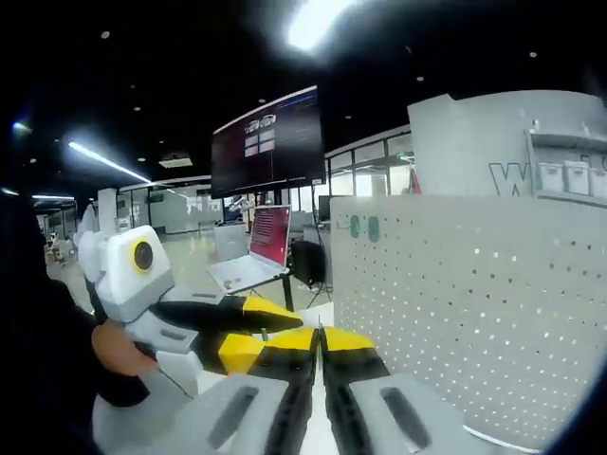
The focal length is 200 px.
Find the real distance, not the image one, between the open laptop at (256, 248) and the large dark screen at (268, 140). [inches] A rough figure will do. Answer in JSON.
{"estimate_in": 20}

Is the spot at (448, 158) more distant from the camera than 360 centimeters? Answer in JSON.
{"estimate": false}

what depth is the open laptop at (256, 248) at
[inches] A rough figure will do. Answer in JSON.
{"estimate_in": 36}

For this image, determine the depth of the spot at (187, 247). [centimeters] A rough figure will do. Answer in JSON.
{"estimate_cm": 460}

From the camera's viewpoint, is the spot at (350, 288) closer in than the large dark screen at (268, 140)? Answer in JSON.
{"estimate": true}

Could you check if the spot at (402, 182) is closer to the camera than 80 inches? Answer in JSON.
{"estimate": false}

